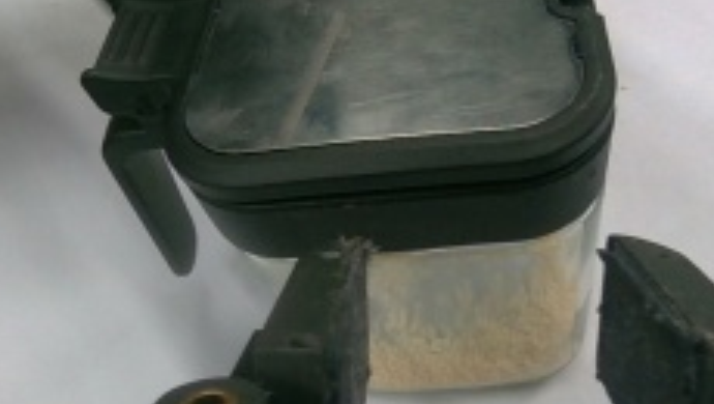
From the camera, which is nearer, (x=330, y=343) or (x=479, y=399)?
(x=330, y=343)

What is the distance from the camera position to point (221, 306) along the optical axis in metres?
0.20

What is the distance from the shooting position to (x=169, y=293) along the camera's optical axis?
0.21 meters

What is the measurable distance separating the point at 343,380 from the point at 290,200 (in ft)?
0.16

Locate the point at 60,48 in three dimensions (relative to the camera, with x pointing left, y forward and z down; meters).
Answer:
(0.120, 0.296, -0.062)

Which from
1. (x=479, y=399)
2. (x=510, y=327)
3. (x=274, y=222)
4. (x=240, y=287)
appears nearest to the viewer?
(x=274, y=222)

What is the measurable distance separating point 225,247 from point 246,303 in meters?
0.02

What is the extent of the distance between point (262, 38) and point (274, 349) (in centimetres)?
8.2

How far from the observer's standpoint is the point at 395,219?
0.381ft

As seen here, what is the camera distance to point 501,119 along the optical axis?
0.361 feet

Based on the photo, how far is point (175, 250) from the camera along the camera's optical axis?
18.4 cm

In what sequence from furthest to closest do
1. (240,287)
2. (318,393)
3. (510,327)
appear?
1. (240,287)
2. (510,327)
3. (318,393)

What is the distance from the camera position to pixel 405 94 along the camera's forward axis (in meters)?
0.12

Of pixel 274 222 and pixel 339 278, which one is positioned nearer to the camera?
pixel 339 278

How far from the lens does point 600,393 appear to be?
156 millimetres

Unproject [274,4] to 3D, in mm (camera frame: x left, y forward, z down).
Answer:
(16, 144, -40)

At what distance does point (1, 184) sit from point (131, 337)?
91 mm

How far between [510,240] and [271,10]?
68 mm

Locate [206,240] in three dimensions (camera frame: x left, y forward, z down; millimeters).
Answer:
(46, 215, 12)

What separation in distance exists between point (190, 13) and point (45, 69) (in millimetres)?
157

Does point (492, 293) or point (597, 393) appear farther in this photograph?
point (597, 393)

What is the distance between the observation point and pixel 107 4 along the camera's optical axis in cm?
16.8

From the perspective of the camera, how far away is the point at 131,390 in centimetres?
18.8
